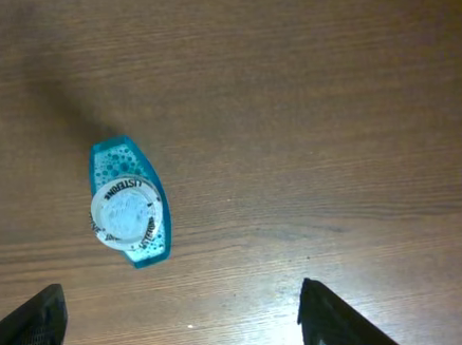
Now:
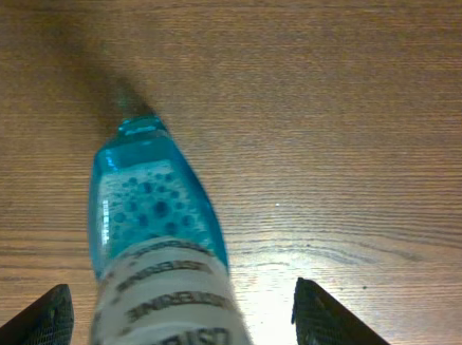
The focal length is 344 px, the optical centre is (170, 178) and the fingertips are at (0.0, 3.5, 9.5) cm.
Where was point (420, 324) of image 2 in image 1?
[359, 283]
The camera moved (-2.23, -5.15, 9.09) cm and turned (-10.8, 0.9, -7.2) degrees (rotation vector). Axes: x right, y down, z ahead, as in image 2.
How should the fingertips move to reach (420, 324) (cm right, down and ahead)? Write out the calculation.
Same point in image 1: (359, 283)
Lens distortion: small
Corrected for the turn = (359, 283) rotated by (10.8, -0.9, 7.2) degrees = (334, 236)
Disparity in y = 236 - 324 = -88 px
Pixels from centre = 236 - 178 = 58 px
Depth = (focal length × move down - pixels from centre × move ahead) / disparity = (344 × (-5.15) - 58 × 9.09) / (-88) = (-1771.6 - 527.22) / (-88) = -2298.82 / (-88) = 26.1 cm
Right of the camera ≈ 19.2 cm
Down from the camera ≈ 11.2 cm
Offset = (right, down, depth) - fingertips = (19.2, 11.2, 26.1) - (0.0, 3.5, 9.5) = (19.2, 7.7, 16.6) cm
Between the fingers? no
